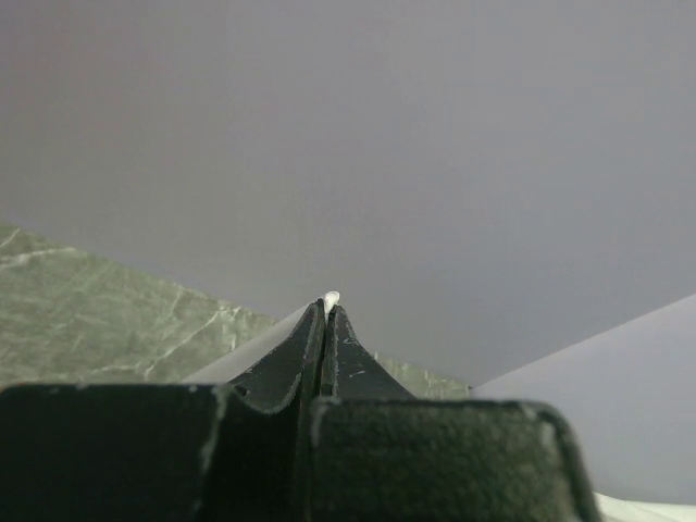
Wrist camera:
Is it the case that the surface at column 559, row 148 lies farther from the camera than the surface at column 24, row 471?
yes
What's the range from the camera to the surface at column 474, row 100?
47.4 cm
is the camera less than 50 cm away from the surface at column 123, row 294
no
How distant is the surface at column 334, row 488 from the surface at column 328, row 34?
45.0 cm
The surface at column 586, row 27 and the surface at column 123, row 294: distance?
65.7 cm
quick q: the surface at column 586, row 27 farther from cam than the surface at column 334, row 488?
yes
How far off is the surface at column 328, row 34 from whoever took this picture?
41.0 cm
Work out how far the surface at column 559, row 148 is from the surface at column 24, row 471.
60.1 cm
